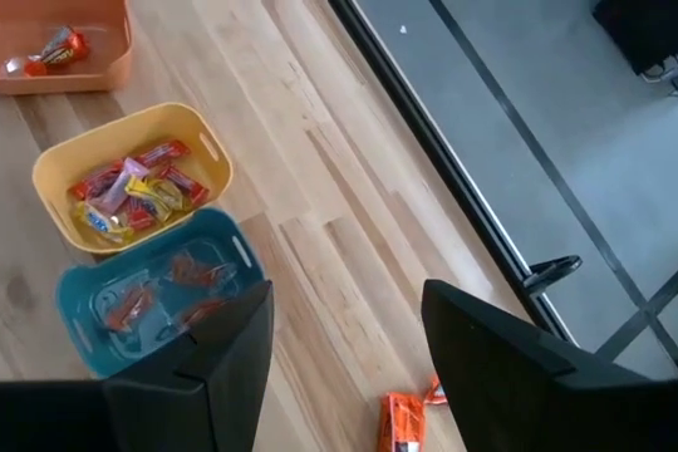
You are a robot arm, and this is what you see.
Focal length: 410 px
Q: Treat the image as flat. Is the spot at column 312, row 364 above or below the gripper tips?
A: below
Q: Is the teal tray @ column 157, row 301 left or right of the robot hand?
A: left
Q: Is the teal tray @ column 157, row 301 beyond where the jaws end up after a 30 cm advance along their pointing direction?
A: no
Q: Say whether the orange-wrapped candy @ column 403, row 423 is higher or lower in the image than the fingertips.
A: lower
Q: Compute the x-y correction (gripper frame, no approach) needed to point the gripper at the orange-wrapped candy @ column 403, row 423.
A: right 0.079 m, down 0.277 m
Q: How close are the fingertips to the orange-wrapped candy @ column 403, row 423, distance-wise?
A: roughly 0.363 m
